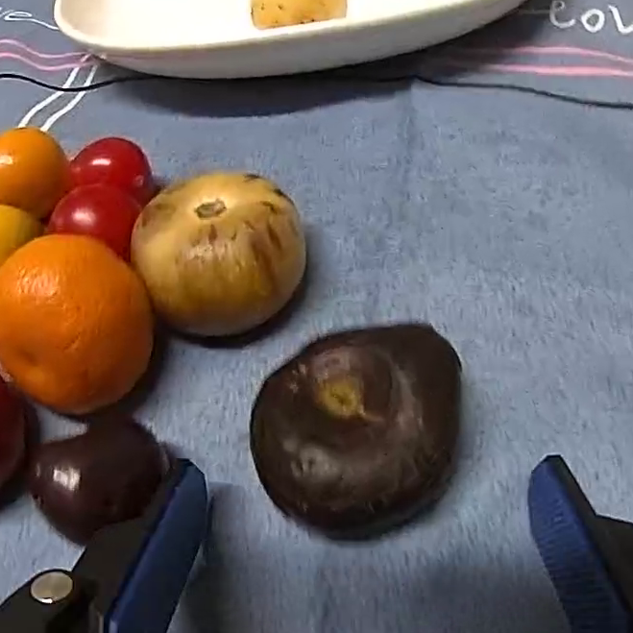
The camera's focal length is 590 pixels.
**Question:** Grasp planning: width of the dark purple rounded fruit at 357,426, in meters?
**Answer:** I'd put it at 0.042 meters.

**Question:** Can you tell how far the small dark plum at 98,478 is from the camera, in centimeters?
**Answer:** Maybe 10.7 centimeters.

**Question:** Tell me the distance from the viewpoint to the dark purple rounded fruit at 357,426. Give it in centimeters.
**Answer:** Around 11.1 centimeters.

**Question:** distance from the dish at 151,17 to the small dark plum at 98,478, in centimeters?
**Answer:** It comes to 24.8 centimeters.

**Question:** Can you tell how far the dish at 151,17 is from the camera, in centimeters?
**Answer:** It's about 26.1 centimeters away.

